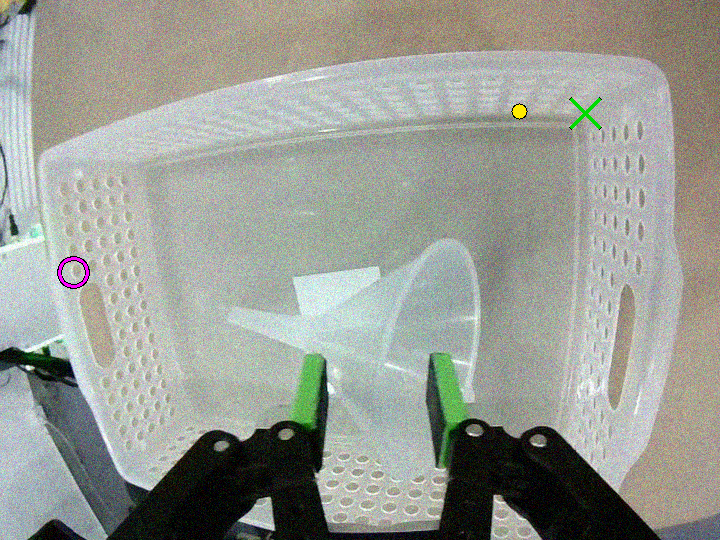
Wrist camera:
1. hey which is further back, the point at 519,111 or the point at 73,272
The point at 73,272
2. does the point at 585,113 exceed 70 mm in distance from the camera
Yes
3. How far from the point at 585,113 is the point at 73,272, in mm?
Approx. 279 mm
